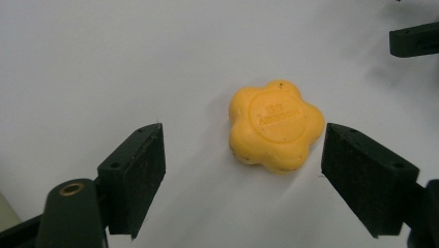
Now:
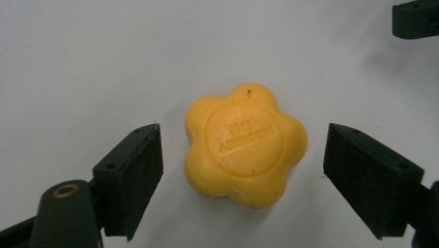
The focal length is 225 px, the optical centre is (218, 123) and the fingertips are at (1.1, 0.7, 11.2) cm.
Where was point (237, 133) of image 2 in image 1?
[272, 112]
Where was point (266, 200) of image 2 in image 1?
[293, 162]
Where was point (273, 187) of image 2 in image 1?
[299, 152]
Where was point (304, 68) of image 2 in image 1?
[320, 76]
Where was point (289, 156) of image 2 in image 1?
[311, 131]
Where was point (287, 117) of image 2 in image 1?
[309, 104]
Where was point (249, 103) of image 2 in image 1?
[280, 93]
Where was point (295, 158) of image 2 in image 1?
[316, 134]
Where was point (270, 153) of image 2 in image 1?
[297, 128]
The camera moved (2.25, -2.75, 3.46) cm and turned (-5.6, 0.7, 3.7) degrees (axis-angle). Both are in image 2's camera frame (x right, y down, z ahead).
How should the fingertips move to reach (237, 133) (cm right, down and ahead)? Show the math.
In image 1: (272, 112)
Lens distortion: small
Corrected for the turn = (272, 112) rotated by (5.6, -0.7, -3.7) degrees = (268, 86)
Disparity in y = 86 − 133 = -47 px
Pixels from centre = 86 − 123 = -37 px
Depth = (focal length × move down − pixels from centre × move ahead) / disparity = (225 × (-2.75) − (-37) × 3.46) / (-47) = (-618.75 − (-128.02)) / (-47) = -490.73 / (-47) = 10.4 cm
Right of the camera = (x − centre x) × depth / focal length = (237 − 218) × 10.4 / 225 = 0.9 cm
Down from the camera = (y − centre y) × depth / focal length = (133 − 123) × 10.4 / 225 = 0.5 cm
From the fingertips = (right, down, depth) − fingertips = (0.9, 0.5, 10.4) − (1.1, 0.7, 11.2) = (-0.2, -0.2, -0.8) cm
Between the fingers? yes
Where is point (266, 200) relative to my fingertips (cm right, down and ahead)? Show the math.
In image 1: (293, 162)
Lens distortion: small
Corrected for the turn = (293, 162) rotated by (5.6, -0.7, -3.7) degrees = (291, 135)
Disparity in y = 135 − 200 = -65 px
Pixels from centre = 135 − 123 = 12 px
Depth = (focal length × move down − pixels from centre × move ahead) / disparity = (225 × (-2.75) − 12 × 3.46) / (-65) = (-618.75 − 41.52) / (-65) = -660.27 / (-65) = 10.2 cm
Right of the camera = (x − centre x) × depth / focal length = (266 − 218) × 10.2 / 225 = 2.2 cm
Down from the camera = (y − centre y) × depth / focal length = (200 − 123) × 10.2 / 225 = 3.5 cm
From the fingertips = (right, down, depth) − fingertips = (2.2, 3.5, 10.2) − (1.1, 0.7, 11.2) = (1.1, 2.8, -1.0) cm
Between the fingers? no
